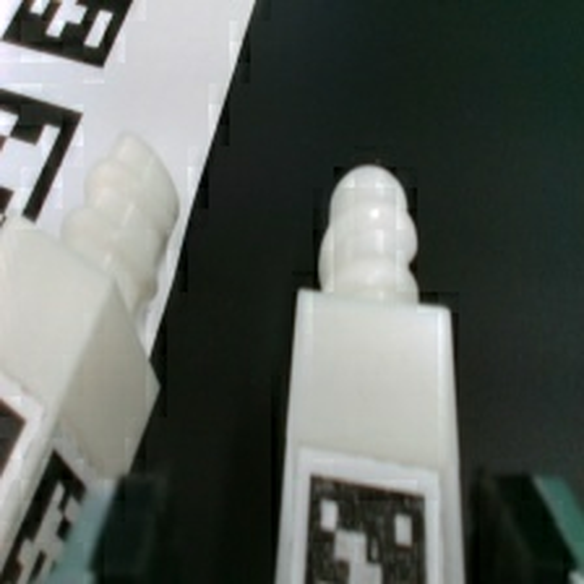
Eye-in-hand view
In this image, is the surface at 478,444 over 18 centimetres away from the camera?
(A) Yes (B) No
B
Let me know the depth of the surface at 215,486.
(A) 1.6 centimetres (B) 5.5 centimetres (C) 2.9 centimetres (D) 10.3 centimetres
D
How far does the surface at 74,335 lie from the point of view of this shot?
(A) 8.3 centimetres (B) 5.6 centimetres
A
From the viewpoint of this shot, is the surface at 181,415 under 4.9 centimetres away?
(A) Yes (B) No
B
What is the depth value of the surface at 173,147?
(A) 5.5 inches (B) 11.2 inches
A
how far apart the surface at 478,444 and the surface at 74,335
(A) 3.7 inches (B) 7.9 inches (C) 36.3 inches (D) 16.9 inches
A
